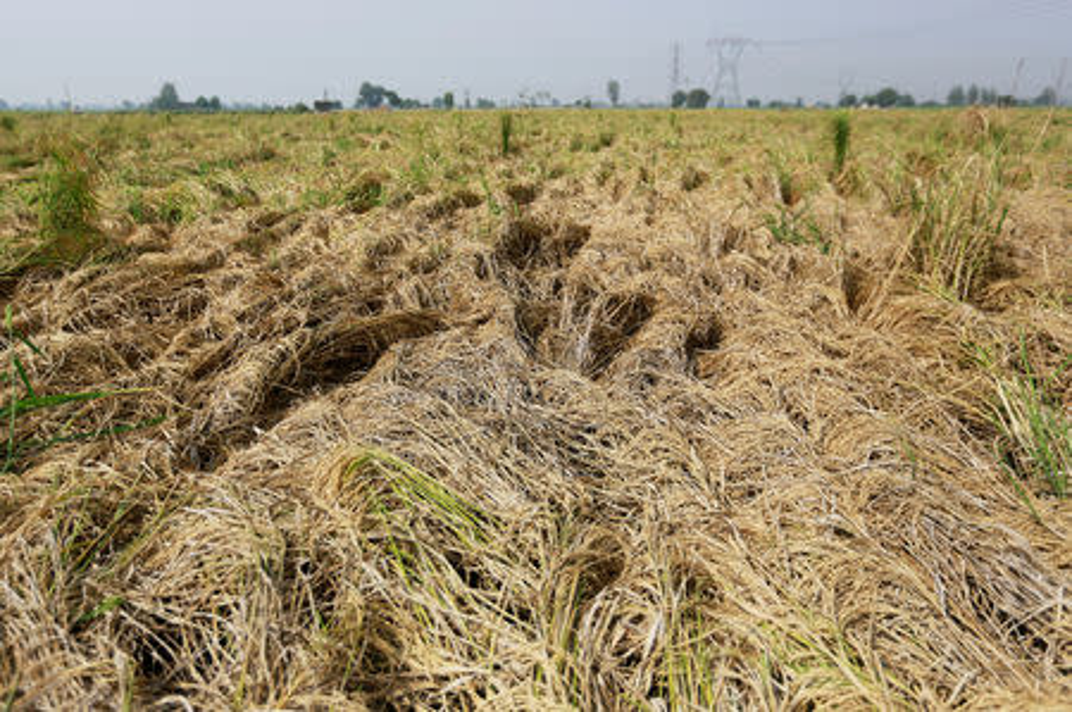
Which is the far one, pixel x=51, y=589 or pixel x=977, y=175?
Answer: Pixel x=977, y=175
Which is the far one, pixel x=863, y=613 or the green weed at x=958, y=225?
Answer: The green weed at x=958, y=225
How far away does pixel x=1070, y=596 sit from the point where this was shot?
Answer: 1.99 m
What's the as-the-crow-flies distance from the green weed at x=958, y=225 to pixel x=863, y=613?
Answer: 2.54 m
